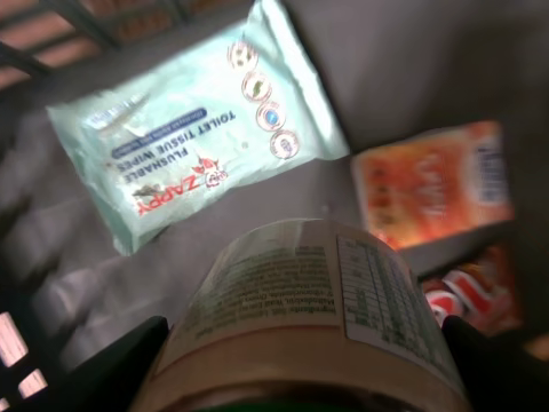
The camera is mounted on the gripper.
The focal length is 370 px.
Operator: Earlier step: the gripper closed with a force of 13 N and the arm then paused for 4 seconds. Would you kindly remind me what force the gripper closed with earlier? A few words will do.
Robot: A force of 13 N
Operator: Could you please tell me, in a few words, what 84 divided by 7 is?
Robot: It is 12
Operator: In this image, is the orange packet located at column 431, row 182 narrower than 0.071 metres? Reply YES or NO.
Robot: YES
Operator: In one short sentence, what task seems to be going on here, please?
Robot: The gripper seems to be picking up or placing a packaged item among other packets.
Operator: How far is the red-and-white packet located at column 467, row 291 from the orange packet located at column 431, row 182? Tell me briefly.
Robot: Roughly 0.070 metres in a straight line.
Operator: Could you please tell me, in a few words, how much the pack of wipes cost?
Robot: Can't tell from the photo
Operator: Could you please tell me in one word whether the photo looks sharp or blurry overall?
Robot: Blurry
